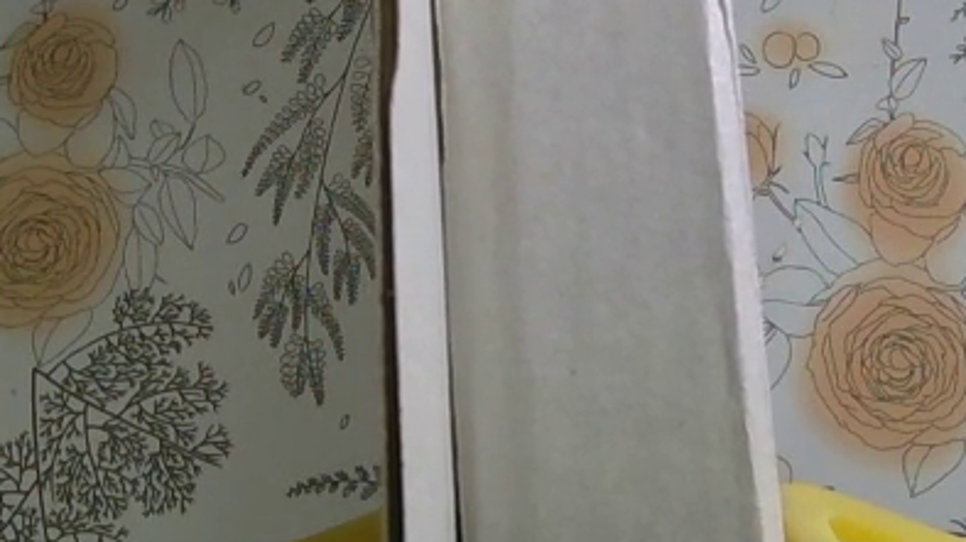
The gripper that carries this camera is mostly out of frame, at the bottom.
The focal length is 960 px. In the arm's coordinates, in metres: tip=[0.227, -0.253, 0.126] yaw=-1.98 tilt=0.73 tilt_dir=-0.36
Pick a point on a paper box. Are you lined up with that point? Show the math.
Paper box: at (572, 87)
Spot straight below the gripper: (622, 537)
Error right in the image ~ -0.003 m
Error up in the image ~ 0.037 m
Image right, in the arm's axes = (cos(yaw), sin(yaw)) = (cos(-1.98), sin(-1.98)) = (-0.398, -0.917)
Image up, in the arm's axes = (-sin(yaw), cos(yaw)) = (0.917, -0.398)
Move = error right * image right + error up * image up = -0.003 * (-0.398, -0.917) + 0.037 * (0.917, -0.398) = (0.035, -0.012) m
New position = tip + move = (0.227, -0.253) + (0.035, -0.012) = (0.262, -0.265) m
Distance to move = sqrt(0.035**2 + (-0.012)**2) = 0.037 m
Lined up (within 0.02 m)? 0.037 >= 0.02, so no
